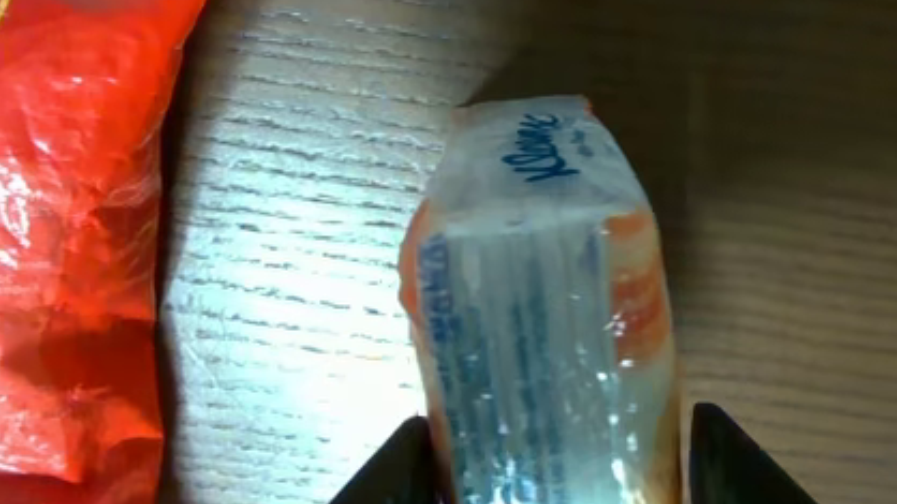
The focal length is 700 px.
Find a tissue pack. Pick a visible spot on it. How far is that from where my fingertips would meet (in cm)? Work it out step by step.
Where the fingertips would meet: pixel (545, 471), depth ≈ 9.5 cm
Tissue pack: pixel (543, 348), depth ≈ 7.6 cm
Forward = object depth - fingertip depth = 7.6 - 9.5 = -1.9 cm
Right of the fingertips ≈ 0.0 cm
Down from the fingertips ≈ -2.0 cm
Straight-line distance = √(forward² + right² + down²) = √((-1.9)² + 0.0² + (-2.0)²) = 2.8 cm
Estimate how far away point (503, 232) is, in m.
0.073
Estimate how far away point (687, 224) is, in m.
0.127
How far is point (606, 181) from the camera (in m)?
0.079
